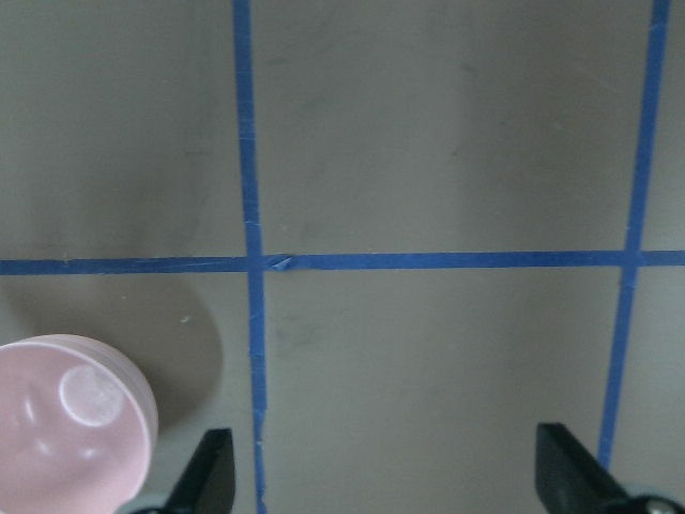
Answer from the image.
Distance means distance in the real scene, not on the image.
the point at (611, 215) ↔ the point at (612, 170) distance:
3 cm
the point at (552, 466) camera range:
13 cm
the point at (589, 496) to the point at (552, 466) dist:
2 cm
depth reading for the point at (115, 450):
33 cm
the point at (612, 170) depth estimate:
29 cm
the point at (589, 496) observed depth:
11 cm
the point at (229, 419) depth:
33 cm
